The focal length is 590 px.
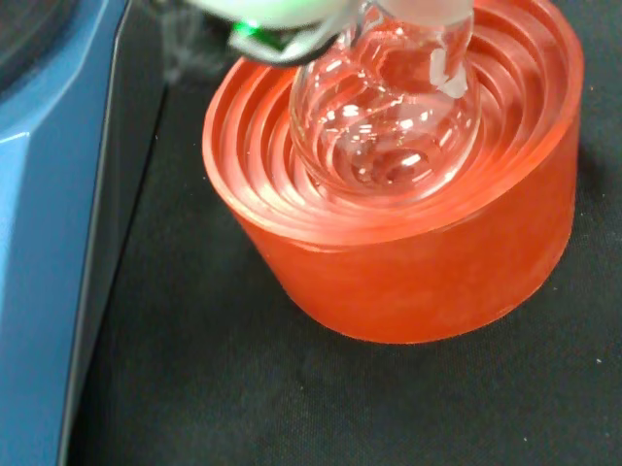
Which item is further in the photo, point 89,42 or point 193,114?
point 193,114

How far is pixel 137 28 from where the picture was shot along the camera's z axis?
0.23 meters

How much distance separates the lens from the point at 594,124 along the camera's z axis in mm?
181

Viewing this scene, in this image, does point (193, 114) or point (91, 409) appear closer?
point (91, 409)

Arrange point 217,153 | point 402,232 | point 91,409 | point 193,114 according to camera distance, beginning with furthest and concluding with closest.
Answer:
1. point 193,114
2. point 91,409
3. point 217,153
4. point 402,232

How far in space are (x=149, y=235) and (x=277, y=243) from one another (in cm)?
9.0

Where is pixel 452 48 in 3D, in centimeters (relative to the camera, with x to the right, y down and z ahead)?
(3.2, -4.3, 13.9)

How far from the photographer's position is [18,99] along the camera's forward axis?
7.12 inches

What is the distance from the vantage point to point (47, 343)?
0.493 feet

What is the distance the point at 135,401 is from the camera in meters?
0.17

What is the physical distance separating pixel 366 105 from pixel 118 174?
0.09 metres

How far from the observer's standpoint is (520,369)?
0.479 ft

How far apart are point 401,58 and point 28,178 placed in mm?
99

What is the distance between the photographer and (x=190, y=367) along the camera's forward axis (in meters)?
0.17

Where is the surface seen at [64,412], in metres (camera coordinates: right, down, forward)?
(-0.063, 0.046, 0.153)

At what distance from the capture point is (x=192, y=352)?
177mm

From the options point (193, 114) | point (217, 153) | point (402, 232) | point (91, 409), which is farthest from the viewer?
point (193, 114)

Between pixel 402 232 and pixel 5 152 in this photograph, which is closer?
pixel 402 232

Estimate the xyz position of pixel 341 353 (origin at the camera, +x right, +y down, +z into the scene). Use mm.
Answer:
(8, 33, 163)

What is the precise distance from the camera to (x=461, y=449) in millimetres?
140

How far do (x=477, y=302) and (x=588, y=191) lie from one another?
0.05 m

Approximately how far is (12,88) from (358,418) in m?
0.14
